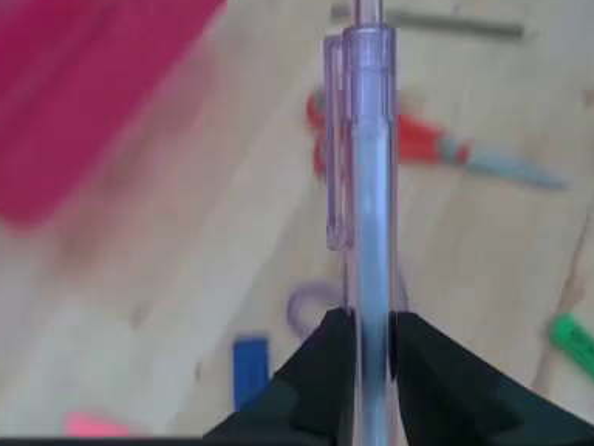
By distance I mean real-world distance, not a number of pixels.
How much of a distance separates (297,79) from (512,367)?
251mm

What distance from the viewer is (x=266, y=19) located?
0.40 m

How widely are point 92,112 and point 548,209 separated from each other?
0.30 meters

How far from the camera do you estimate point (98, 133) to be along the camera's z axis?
0.28 metres

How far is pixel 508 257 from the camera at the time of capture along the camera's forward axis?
1.083 ft

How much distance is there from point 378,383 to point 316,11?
366 mm

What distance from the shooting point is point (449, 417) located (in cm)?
6.7

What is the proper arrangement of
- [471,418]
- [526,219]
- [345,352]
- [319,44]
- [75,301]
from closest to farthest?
[471,418] < [345,352] < [75,301] < [526,219] < [319,44]

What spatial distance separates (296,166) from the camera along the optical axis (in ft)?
1.16

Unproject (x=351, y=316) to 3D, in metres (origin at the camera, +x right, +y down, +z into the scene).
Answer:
(0.011, 0.019, 0.101)

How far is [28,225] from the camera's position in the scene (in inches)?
10.64

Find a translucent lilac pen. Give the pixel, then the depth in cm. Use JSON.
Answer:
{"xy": [367, 198], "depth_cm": 9.5}

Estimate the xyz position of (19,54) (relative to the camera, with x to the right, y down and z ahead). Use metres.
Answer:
(-0.191, -0.115, 0.363)

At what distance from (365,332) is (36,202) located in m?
0.23

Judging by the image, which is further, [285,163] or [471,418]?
[285,163]

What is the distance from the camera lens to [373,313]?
9.8 centimetres

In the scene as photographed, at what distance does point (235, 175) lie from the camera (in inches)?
13.71

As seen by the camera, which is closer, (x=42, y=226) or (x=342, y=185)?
(x=342, y=185)
